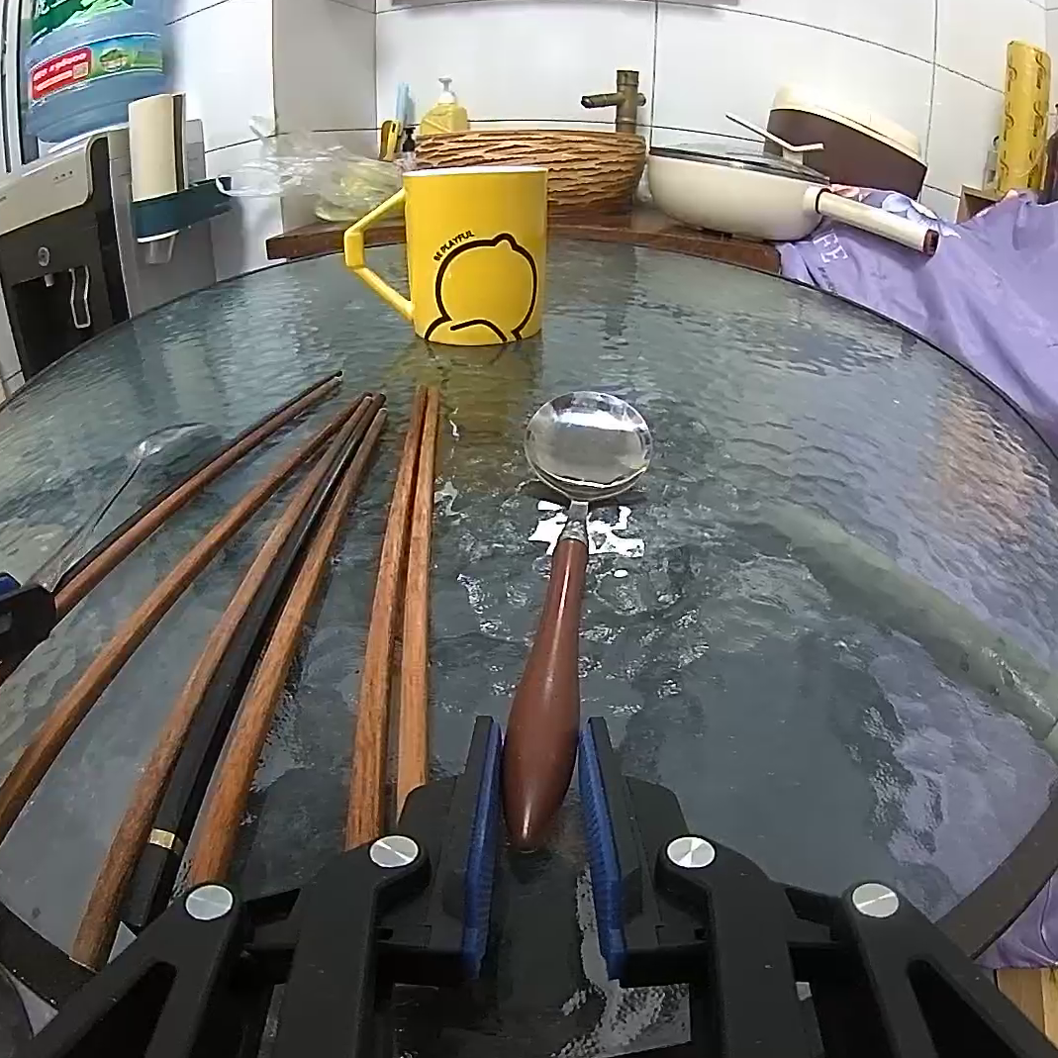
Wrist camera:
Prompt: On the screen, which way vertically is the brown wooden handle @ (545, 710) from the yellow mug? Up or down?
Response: down

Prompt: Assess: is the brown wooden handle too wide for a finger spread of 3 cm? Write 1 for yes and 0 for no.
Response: 0

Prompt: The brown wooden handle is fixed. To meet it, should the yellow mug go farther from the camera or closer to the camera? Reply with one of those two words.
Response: closer

